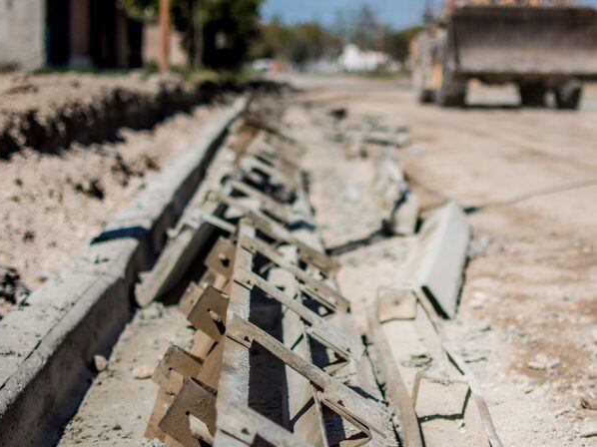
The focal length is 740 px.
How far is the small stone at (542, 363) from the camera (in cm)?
377.3
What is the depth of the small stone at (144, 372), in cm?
405.1
